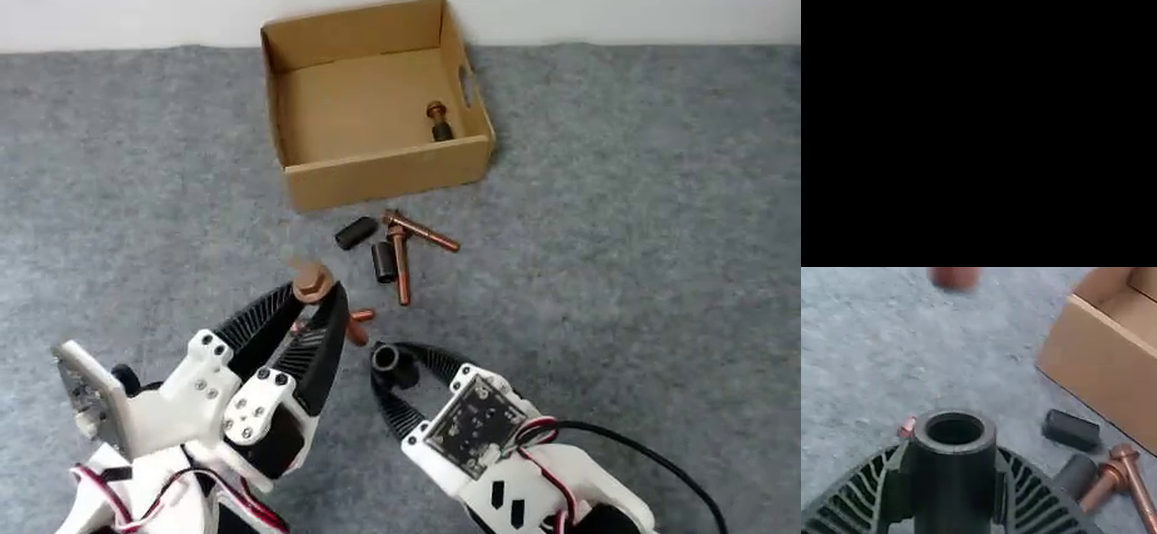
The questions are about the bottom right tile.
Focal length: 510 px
### The sleeve @ x=951, y=489 is it farther from camera than the spot at x=1059, y=302?
(A) Yes
(B) No
B

### what is distance of the spot at x=869, y=351 to the camera
(A) 500 millimeters
(B) 735 millimeters
(C) 232 millimeters
(D) 340 millimeters
D

### hey which is further back, the spot at x=829, y=478 or the spot at x=1039, y=449
(A) the spot at x=829, y=478
(B) the spot at x=1039, y=449
B

### Estimate how far from the lens the spot at x=1113, y=508 is.
(A) 1465 millimeters
(B) 681 millimeters
(C) 316 millimeters
(D) 147 millimeters
C

### How far is the spot at x=829, y=478 to the sleeve @ x=951, y=489?
(A) 173 millimeters
(B) 369 millimeters
A

### Report the depth value at the spot at x=1007, y=361.
(A) 743 millimeters
(B) 374 millimeters
B

